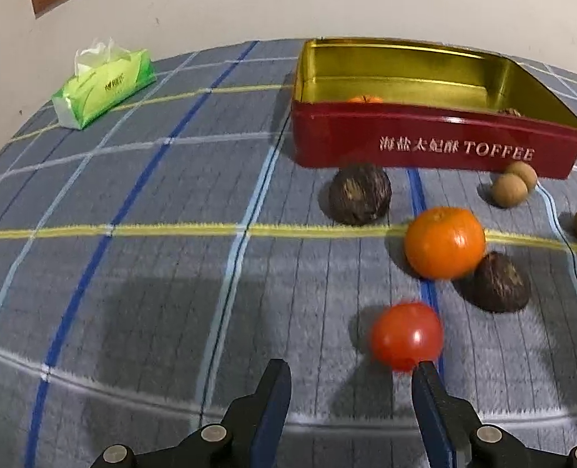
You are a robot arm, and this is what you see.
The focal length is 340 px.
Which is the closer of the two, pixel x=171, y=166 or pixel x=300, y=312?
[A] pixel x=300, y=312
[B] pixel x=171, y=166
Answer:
[A] pixel x=300, y=312
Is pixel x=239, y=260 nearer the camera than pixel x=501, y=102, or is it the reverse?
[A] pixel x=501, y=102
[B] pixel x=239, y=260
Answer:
[B] pixel x=239, y=260
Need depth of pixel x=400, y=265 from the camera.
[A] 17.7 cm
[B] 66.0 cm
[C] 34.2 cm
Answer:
[A] 17.7 cm
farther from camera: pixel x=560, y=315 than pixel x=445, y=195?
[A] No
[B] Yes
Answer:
[A] No
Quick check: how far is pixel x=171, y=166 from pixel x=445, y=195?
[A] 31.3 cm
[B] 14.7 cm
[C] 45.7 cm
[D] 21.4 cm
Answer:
[D] 21.4 cm
